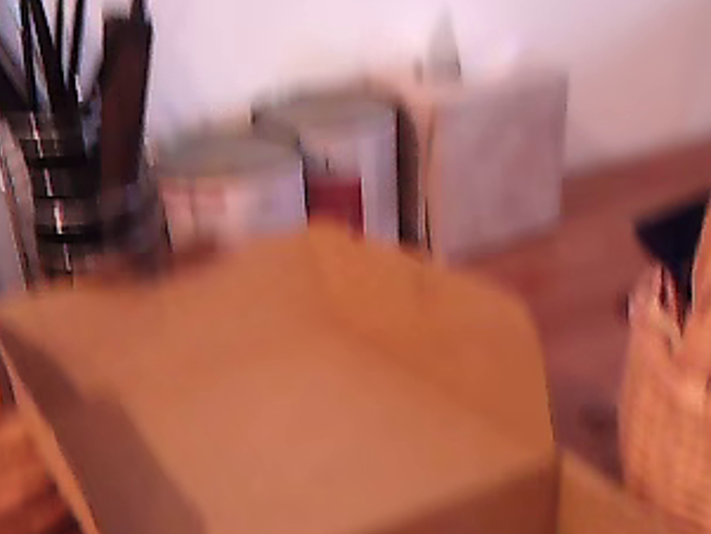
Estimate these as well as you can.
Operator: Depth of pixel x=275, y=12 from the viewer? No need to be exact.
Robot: 757 mm
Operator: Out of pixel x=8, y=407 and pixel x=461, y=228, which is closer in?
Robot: pixel x=8, y=407
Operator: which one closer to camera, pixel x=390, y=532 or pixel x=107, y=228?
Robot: pixel x=390, y=532
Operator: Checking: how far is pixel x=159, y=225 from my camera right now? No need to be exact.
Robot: 636 mm
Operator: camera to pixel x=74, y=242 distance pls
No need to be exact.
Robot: 631 mm
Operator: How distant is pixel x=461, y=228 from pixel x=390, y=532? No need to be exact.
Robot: 393 mm
